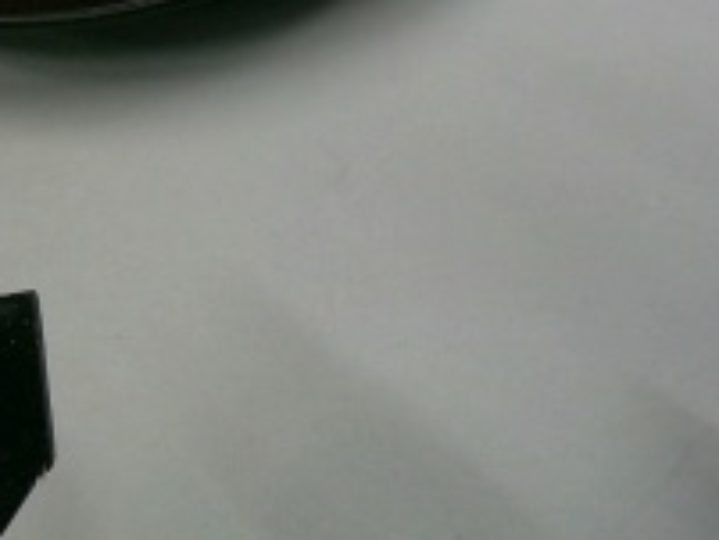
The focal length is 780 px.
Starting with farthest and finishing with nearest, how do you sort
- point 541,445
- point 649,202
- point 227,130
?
1. point 227,130
2. point 649,202
3. point 541,445

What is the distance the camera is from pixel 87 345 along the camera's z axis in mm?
137

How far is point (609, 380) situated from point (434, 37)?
0.084 meters

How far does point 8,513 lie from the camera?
78 millimetres

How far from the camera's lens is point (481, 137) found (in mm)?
150

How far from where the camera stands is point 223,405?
0.128 meters

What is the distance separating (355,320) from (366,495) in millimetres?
30

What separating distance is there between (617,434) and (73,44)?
147mm

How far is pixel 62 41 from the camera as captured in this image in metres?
0.183

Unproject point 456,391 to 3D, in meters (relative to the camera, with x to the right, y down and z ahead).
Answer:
(0.015, 0.019, 0.124)

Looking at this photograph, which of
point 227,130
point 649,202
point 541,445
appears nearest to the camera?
point 541,445

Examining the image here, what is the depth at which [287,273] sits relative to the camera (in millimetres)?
139

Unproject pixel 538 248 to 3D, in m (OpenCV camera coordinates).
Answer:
(0.031, -0.004, 0.136)

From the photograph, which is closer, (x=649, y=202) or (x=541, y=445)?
(x=541, y=445)

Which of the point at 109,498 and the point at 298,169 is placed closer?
the point at 109,498

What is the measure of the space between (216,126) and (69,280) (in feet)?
0.142

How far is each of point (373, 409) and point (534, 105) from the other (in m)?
0.069

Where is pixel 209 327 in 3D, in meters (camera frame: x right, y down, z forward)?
(-0.026, 0.010, 0.136)

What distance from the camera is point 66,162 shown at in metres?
0.161

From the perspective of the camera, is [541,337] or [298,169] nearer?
[541,337]

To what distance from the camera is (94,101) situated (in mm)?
170

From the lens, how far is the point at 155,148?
0.160 meters

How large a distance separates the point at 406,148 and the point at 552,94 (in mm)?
31
